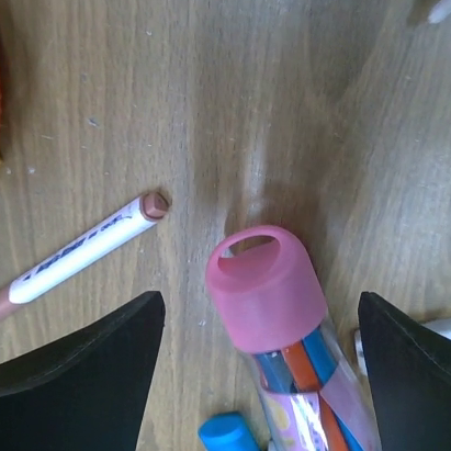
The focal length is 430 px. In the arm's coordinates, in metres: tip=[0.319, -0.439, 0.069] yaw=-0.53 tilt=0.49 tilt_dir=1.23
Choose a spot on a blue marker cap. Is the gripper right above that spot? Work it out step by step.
Blue marker cap: pixel (232, 443)
Going straight down, the gripper lands at: (262, 291)
Offset right in the image ≈ -0.022 m
Offset up in the image ≈ -0.110 m
Image right, in the arm's axes = (cos(yaw), sin(yaw)) = (cos(-0.53), sin(-0.53)) = (0.863, -0.506)
Image up, in the arm's axes = (-sin(yaw), cos(yaw)) = (0.506, 0.863)
Move = offset right × image right + offset up × image up = -0.022 × (0.863, -0.506) + (-0.110) × (0.506, 0.863) = (-0.075, -0.084) m
Goal = tip + move = (0.319, -0.439) + (-0.075, -0.084) = (0.244, -0.523) m
Length of the move = √((-0.075)² + (-0.084)²) = 0.113 m
Lined up (within 0.02 m)? 0.113 ≥ 0.02, so no
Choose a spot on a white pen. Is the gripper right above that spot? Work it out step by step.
White pen: pixel (78, 258)
Going straight down, the gripper lands at: (262, 291)
Offset right in the image ≈ -0.087 m
Offset up in the image ≈ -0.004 m
Image right, in the arm's axes = (cos(yaw), sin(yaw)) = (cos(-0.53), sin(-0.53)) = (0.863, -0.506)
Image up, in the arm's axes = (-sin(yaw), cos(yaw)) = (0.506, 0.863)
Move = offset right × image right + offset up × image up = -0.087 × (0.863, -0.506) + (-0.004) × (0.506, 0.863) = (-0.077, 0.041) m
Goal = tip + move = (0.319, -0.439) + (-0.077, 0.041) = (0.242, -0.398) m
Length of the move = √((-0.077)² + 0.041²) = 0.087 m
Lined up (within 0.02 m)? 0.087 ≥ 0.02, so no
